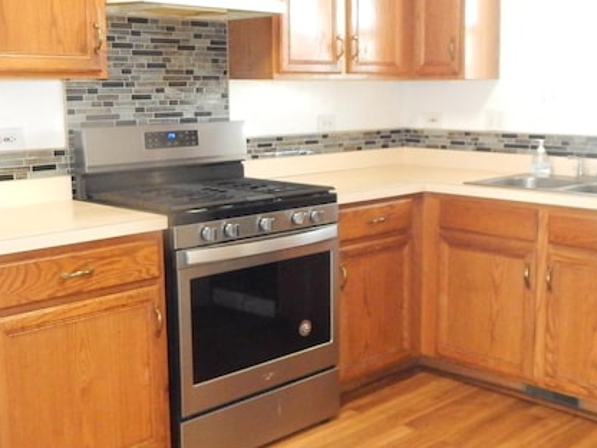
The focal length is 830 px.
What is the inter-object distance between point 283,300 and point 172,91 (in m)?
0.99

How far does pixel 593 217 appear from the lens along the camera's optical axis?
121 inches

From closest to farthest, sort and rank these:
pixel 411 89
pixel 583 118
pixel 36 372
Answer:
pixel 36 372, pixel 583 118, pixel 411 89

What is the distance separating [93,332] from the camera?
259 centimetres

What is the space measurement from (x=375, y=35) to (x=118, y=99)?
4.02 ft

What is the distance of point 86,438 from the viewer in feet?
8.60

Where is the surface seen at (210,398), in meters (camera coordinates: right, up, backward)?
(-0.30, -0.59, -2.85)

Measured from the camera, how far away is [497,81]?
398 cm

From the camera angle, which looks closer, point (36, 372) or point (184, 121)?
point (36, 372)

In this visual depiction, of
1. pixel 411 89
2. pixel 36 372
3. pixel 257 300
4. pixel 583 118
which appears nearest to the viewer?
pixel 36 372

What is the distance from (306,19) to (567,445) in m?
1.96

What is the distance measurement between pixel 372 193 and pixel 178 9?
1.06 m

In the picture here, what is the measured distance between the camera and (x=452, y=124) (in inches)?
165

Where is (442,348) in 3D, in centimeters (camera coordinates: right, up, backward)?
(64, -55, -367)

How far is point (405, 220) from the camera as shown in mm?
3590

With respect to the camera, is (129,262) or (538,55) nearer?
(129,262)

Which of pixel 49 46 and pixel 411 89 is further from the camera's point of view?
pixel 411 89

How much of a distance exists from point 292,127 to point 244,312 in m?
1.23

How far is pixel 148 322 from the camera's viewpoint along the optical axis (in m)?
2.71

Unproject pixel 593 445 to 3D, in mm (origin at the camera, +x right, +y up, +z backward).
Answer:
(1079, -812, -3019)

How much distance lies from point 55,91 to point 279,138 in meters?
1.10

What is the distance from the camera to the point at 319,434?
3167 mm

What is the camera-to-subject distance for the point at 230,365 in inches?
114
